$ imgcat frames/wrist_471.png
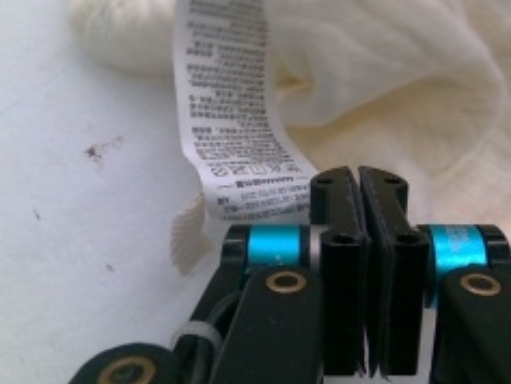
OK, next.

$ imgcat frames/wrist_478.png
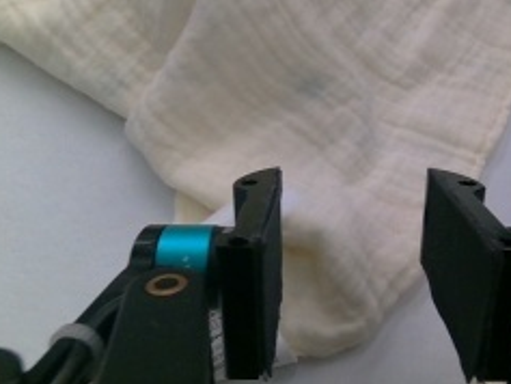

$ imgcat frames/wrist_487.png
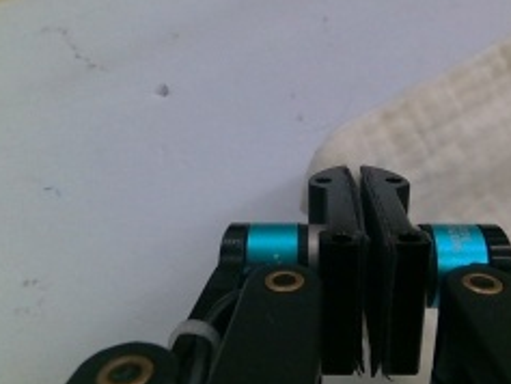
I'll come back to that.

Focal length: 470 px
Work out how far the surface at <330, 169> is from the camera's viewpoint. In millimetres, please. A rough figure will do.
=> 118 mm
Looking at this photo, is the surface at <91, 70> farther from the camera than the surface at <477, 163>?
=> yes
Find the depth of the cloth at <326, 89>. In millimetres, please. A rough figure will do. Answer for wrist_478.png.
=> 185 mm
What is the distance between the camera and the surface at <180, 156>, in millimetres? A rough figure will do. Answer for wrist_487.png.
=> 185 mm
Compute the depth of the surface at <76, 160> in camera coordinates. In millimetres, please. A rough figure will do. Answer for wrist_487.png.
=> 186 mm
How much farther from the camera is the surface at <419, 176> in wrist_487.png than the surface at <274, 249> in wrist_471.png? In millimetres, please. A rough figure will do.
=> 74 mm
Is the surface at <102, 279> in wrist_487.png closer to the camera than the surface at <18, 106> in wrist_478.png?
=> yes
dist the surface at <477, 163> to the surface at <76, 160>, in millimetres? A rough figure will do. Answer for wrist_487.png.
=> 149 mm
